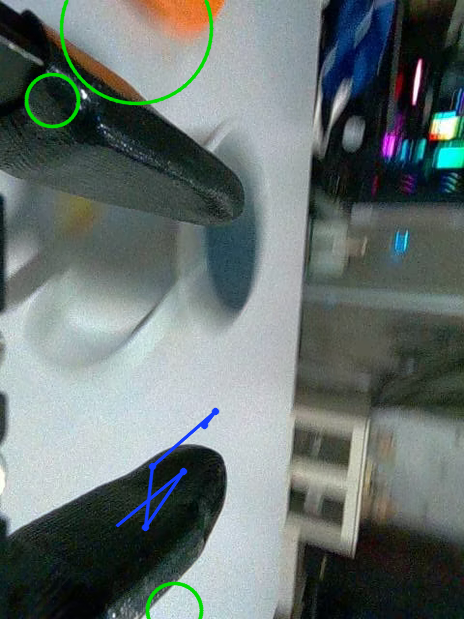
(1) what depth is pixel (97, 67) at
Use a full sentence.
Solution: The depth at pixel (97, 67) is 6.2 centimetres.
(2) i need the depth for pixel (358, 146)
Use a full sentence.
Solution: Along the camera's viewing axis, pixel (358, 146) is 95.2 centimetres out.
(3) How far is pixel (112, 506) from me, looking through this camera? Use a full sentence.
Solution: Along the camera's viewing axis, pixel (112, 506) is 7.9 centimetres out.
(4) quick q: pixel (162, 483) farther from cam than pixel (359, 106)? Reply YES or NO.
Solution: NO
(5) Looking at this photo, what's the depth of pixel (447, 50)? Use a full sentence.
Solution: The z-distance from the camera to pixel (447, 50) is 105.1 centimetres.
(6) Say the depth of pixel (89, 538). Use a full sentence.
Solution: The distance from the camera to pixel (89, 538) comes out to 7.2 centimetres.
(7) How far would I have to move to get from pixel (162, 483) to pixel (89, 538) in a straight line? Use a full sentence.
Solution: As the crow flies, pixel (162, 483) to pixel (89, 538) is 1.8 centimetres.
